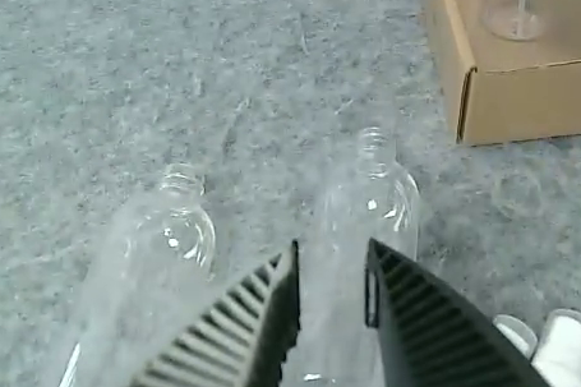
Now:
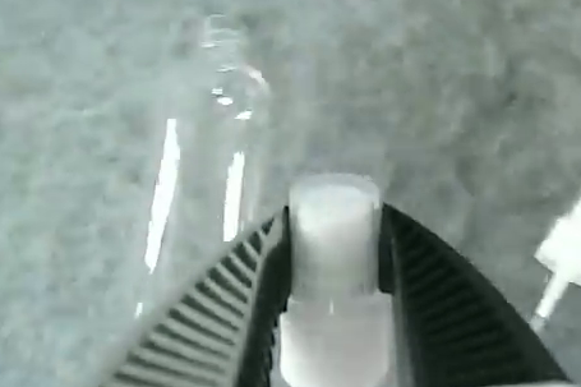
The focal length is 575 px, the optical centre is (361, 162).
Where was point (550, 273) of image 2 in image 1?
out of view
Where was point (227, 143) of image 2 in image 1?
[170, 286]
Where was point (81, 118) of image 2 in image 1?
[33, 265]
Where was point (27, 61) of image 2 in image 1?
out of view
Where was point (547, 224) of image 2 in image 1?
hidden
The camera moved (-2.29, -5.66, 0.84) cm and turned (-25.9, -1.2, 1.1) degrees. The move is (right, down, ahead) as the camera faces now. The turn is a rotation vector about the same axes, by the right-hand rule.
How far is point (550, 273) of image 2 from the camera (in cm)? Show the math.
Same point in image 1: out of view, so can't triangulate
Depth ~ 22.8 cm
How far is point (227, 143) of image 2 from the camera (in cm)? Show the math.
Same point in image 1: (170, 286)
Lens distortion: small
Without the rotation = (170, 286) rotated by (25.9, 1.2, -1.1) degrees = (182, 25)
Parallax in y = 25 - 143 = -118 px
Pixels from centre = 25 - 162 = -137 px
Depth = (focal length * move down - pixels from centre * move ahead) / parallax = (575 * (-5.66) - (-137) * 0.84) / (-118) = (-3254.5 - (-115.08)) / (-118) = -3139.42 / (-118) = 26.6 cm
